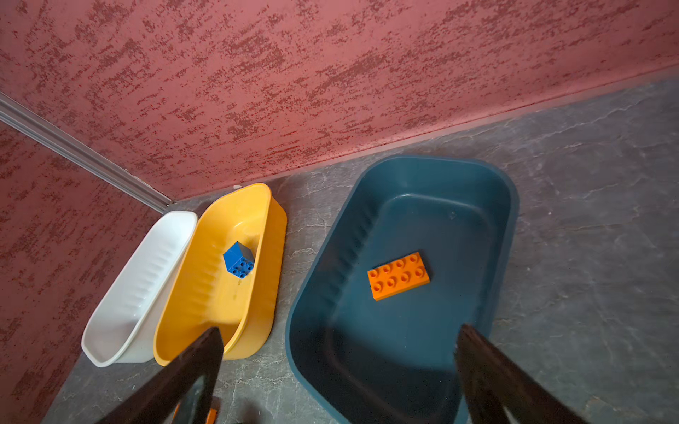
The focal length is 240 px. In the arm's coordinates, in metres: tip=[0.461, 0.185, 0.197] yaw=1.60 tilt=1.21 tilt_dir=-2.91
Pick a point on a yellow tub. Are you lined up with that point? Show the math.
Yellow tub: pixel (213, 299)
Where the gripper would land, going straight down: (426, 382)
Gap right in the image ≈ -0.313 m
Gap up in the image ≈ 0.119 m
Image right, in the arm's axes = (cos(yaw), sin(yaw)) = (cos(1.60), sin(1.60)) = (-0.029, 1.000)
Image up, in the arm's axes = (-sin(yaw), cos(yaw)) = (-1.000, -0.029)
Move = gap right · image right + gap up · image up = -0.313 · (-0.029, 1.000) + 0.119 · (-1.000, -0.029) = (-0.110, -0.316) m
Goal = tip + move = (0.461, 0.185) + (-0.110, -0.316) = (0.351, -0.131) m
Length of the move = √((-0.110)² + (-0.316)²) = 0.335 m
Lined up (within 0.02 m)? 0.335 ≥ 0.02, so no
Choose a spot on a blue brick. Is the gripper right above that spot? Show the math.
Blue brick: pixel (239, 259)
Where the gripper would land, going straight down: (426, 382)
Gap right in the image ≈ -0.236 m
Gap up in the image ≈ 0.153 m
Image right, in the arm's axes = (cos(yaw), sin(yaw)) = (cos(1.60), sin(1.60)) = (-0.029, 1.000)
Image up, in the arm's axes = (-sin(yaw), cos(yaw)) = (-1.000, -0.029)
Move = gap right · image right + gap up · image up = -0.236 · (-0.029, 1.000) + 0.153 · (-1.000, -0.029) = (-0.146, -0.240) m
Goal = tip + move = (0.461, 0.185) + (-0.146, -0.240) = (0.315, -0.055) m
Length of the move = √((-0.146)² + (-0.240)²) = 0.281 m
Lined up (within 0.02 m)? 0.281 ≥ 0.02, so no
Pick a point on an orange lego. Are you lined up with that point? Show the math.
Orange lego: pixel (399, 276)
Where the gripper would land, going straight down: (426, 382)
Gap right in the image ≈ -0.004 m
Gap up in the image ≈ 0.090 m
Image right, in the arm's axes = (cos(yaw), sin(yaw)) = (cos(1.60), sin(1.60)) = (-0.029, 1.000)
Image up, in the arm's axes = (-sin(yaw), cos(yaw)) = (-1.000, -0.029)
Move = gap right · image right + gap up · image up = -0.004 · (-0.029, 1.000) + 0.090 · (-1.000, -0.029) = (-0.090, -0.007) m
Goal = tip + move = (0.461, 0.185) + (-0.090, -0.007) = (0.371, 0.178) m
Length of the move = √((-0.090)² + (-0.007)²) = 0.090 m
Lined up (within 0.02 m)? 0.090 ≥ 0.02, so no
